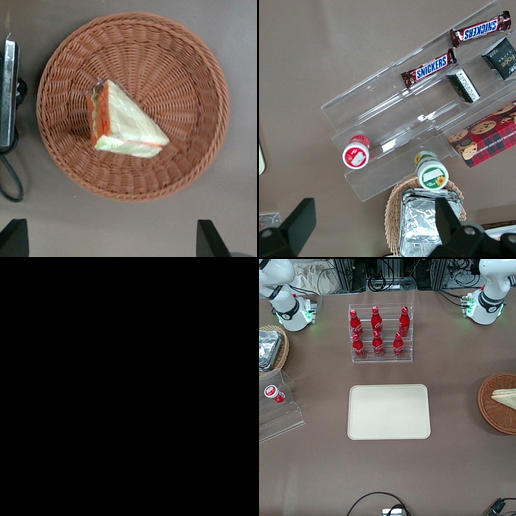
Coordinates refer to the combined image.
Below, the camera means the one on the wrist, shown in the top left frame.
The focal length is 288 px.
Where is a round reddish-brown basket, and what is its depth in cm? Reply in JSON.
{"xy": [134, 186], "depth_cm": 48.7}
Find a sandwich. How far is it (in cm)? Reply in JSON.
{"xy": [123, 124], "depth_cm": 39.1}
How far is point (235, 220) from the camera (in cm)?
54.9
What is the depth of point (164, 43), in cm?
43.7
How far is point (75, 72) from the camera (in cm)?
46.2
